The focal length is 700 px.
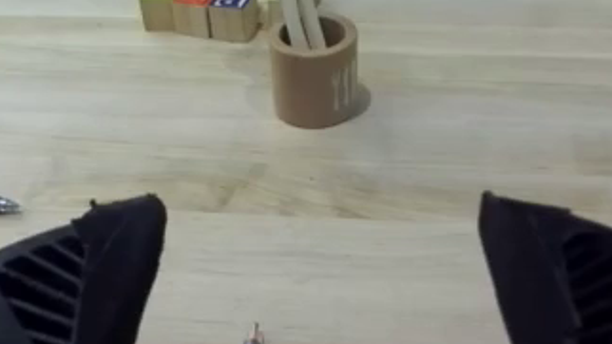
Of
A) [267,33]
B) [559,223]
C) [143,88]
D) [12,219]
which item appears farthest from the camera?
[267,33]

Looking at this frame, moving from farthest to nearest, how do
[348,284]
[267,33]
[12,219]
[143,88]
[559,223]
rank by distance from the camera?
[267,33] > [143,88] > [12,219] > [348,284] > [559,223]

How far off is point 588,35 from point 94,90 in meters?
0.383

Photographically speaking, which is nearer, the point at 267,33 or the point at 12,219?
the point at 12,219

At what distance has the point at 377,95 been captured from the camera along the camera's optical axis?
0.491 meters

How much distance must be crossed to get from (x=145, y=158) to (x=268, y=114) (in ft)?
0.292

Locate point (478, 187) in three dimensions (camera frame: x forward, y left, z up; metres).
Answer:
(0.418, -0.104, -0.009)

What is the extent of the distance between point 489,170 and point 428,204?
5.1 centimetres

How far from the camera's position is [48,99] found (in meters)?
0.501

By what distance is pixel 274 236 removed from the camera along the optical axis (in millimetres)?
392

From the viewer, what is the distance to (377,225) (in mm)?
397

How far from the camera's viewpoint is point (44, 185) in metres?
0.431

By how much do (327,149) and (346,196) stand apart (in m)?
0.046

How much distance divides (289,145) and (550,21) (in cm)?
26.0

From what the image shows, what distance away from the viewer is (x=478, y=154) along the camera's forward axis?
1.446ft

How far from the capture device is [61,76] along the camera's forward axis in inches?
20.55

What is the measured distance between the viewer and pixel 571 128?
1.503ft

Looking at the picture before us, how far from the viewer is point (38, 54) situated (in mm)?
546

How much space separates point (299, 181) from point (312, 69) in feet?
0.233

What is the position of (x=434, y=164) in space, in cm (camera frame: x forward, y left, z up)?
(43.4, -8.0, 0.5)

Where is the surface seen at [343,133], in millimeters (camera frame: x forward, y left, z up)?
(460, -25, 25)

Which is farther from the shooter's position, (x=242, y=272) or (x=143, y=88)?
(x=143, y=88)

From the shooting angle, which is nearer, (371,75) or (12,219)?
(12,219)
